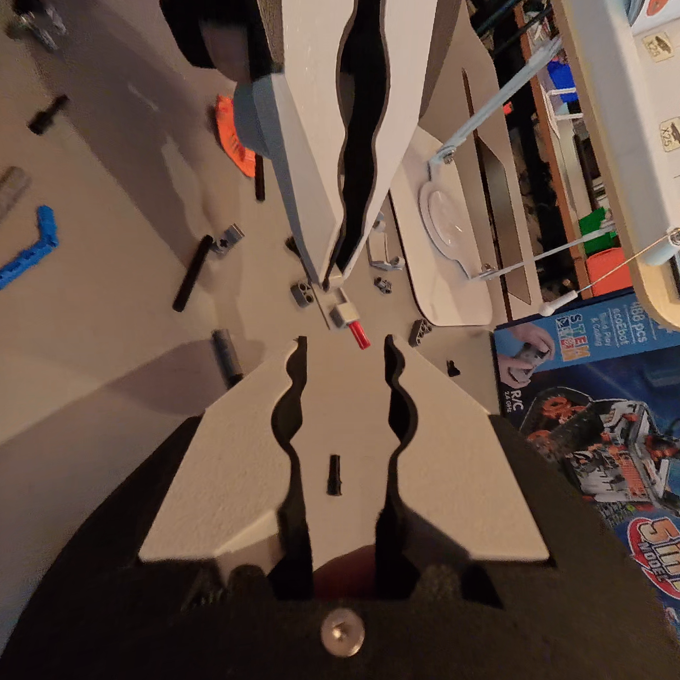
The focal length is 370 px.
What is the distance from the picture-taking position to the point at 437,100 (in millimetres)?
503

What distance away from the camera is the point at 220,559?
0.06 m

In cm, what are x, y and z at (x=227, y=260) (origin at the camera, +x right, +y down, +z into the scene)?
(-6.1, -4.2, 21.0)

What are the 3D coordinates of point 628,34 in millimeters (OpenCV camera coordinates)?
(185, -192, 254)

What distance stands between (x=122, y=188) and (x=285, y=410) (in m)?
0.15

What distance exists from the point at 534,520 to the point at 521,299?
0.55m

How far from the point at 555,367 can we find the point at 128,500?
0.41 m

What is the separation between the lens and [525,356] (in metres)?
0.40

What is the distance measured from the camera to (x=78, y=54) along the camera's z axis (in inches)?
7.32

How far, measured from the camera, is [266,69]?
0.11 metres

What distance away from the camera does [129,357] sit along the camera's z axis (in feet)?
0.53

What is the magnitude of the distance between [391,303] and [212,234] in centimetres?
15.4

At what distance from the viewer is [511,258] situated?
56.7 cm

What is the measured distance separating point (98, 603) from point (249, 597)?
2.3 centimetres

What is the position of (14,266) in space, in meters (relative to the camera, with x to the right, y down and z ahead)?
(-0.116, -0.025, 0.139)

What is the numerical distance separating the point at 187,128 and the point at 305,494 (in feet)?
0.69

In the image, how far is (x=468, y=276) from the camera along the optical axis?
1.371 ft

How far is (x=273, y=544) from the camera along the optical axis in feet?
0.22

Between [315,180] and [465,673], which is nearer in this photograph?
[465,673]
